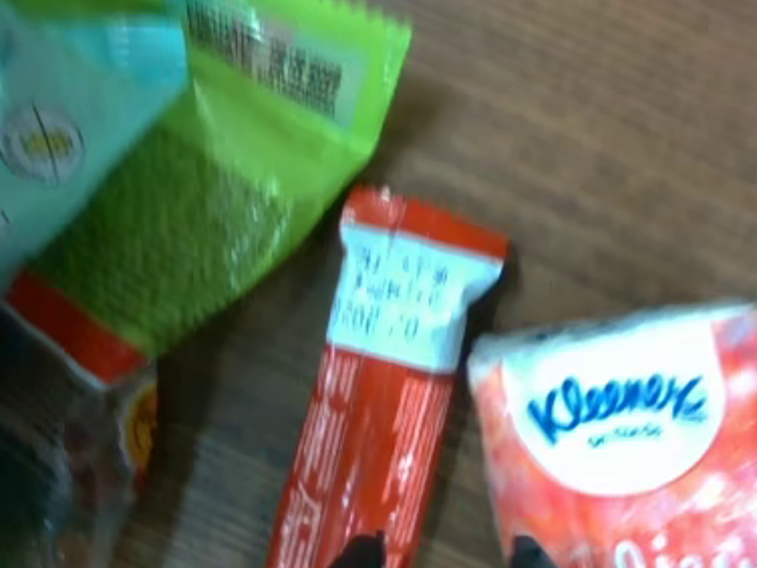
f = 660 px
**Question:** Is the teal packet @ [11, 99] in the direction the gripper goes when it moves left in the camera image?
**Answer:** Yes

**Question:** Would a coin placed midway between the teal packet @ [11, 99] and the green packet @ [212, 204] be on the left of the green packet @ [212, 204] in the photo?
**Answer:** Yes

